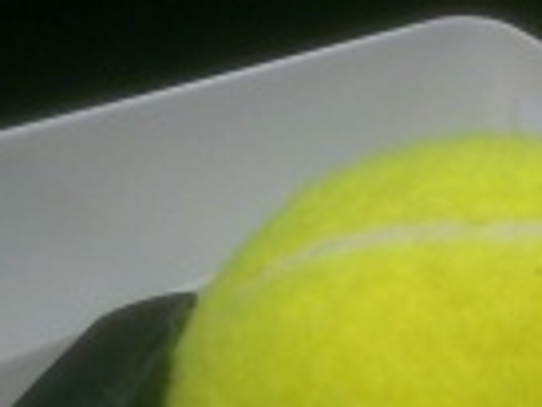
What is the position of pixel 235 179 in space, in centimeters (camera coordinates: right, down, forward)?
(-1.1, -0.8, 30.3)

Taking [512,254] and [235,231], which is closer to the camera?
[512,254]

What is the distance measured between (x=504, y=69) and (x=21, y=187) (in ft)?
0.559

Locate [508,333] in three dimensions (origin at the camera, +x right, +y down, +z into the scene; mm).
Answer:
(15, 8, 51)

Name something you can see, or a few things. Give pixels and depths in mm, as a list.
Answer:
- white bin (61, 231): 283 mm

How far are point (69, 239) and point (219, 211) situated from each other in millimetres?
51

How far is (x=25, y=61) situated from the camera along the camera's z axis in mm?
1078

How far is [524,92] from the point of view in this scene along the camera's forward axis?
0.308 metres

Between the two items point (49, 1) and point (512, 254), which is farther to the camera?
point (49, 1)

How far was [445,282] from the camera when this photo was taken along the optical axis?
0.053 meters

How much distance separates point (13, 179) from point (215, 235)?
7.1 centimetres

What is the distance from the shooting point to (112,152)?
0.279 meters

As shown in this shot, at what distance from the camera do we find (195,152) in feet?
0.958

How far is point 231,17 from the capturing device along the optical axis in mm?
1143

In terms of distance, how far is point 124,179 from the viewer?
0.285m

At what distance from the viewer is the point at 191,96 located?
28.3cm

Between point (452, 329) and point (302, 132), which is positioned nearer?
point (452, 329)
